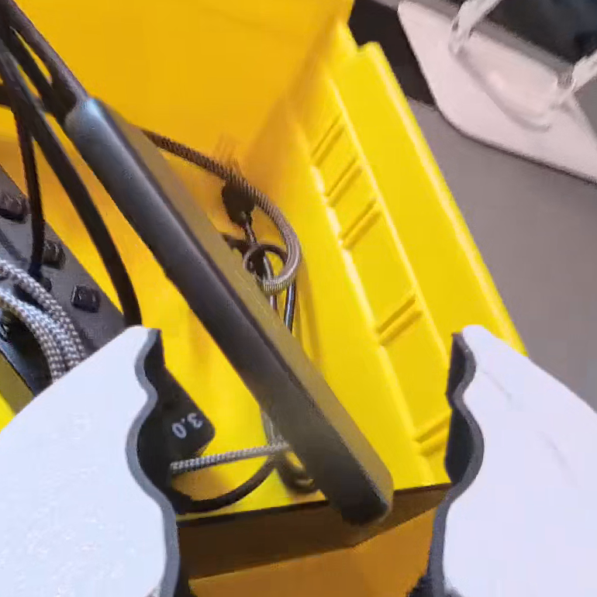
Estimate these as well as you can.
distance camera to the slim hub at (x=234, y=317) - 14.5 cm
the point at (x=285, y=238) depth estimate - 28.4 cm
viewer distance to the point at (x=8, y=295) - 18.2 cm
